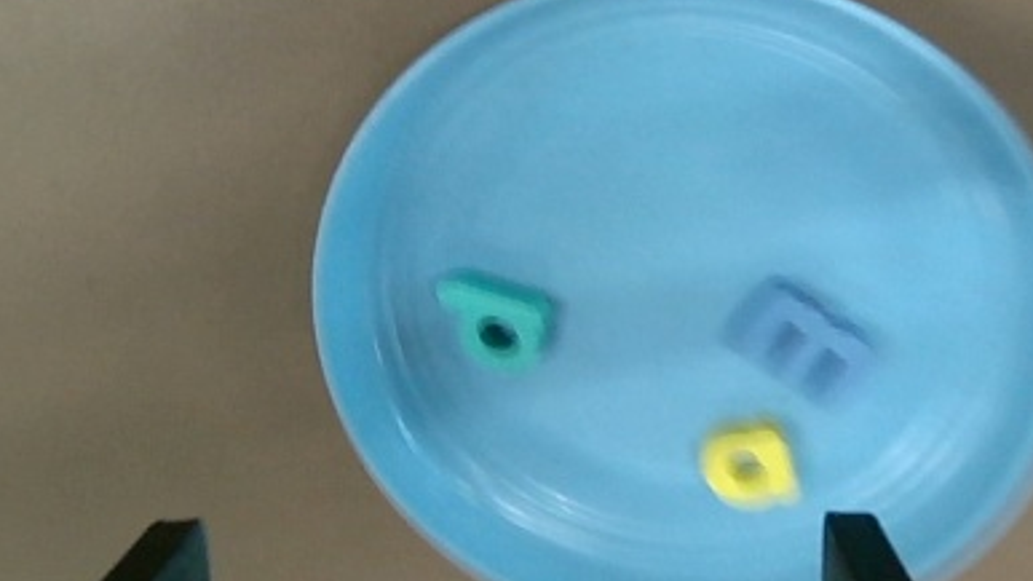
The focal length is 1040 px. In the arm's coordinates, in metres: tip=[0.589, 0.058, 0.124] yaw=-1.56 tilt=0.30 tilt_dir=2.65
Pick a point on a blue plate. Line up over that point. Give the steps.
Blue plate: at (699, 266)
Spot straight below the gripper: (615, 211)
Offset right in the picture ≈ 0.024 m
Offset up in the picture ≈ -0.015 m
Picture right, in the arm's axes = (cos(yaw), sin(yaw)) = (cos(-1.56), sin(-1.56)) = (0.011, -1.000)
Picture up, in the arm's axes = (-sin(yaw), cos(yaw)) = (1.000, 0.011)
Move = offset right × picture right + offset up × picture up = 0.024 × (0.011, -1.000) + (-0.015) × (1.000, 0.011) = (-0.015, -0.024) m
Goal = tip + move = (0.589, 0.058) + (-0.015, -0.024) = (0.574, 0.034) m
Length of the move = √((-0.015)² + (-0.024)²) = 0.028 m
Lined up before the move (within 0.02 m)? 0.028 ≥ 0.02, so no
